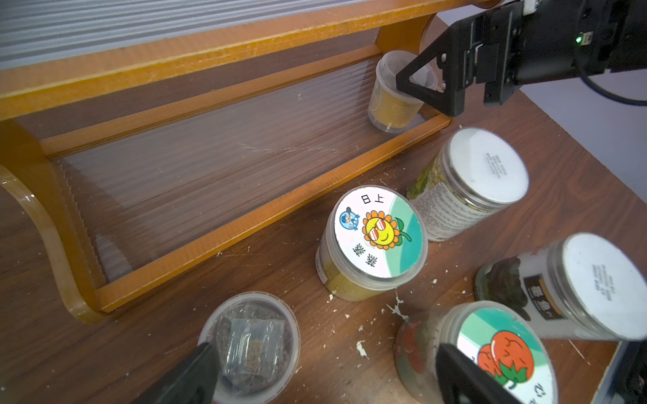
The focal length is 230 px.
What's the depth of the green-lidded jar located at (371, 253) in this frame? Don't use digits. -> Eighteen centimetres
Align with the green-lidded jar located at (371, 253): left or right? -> Right
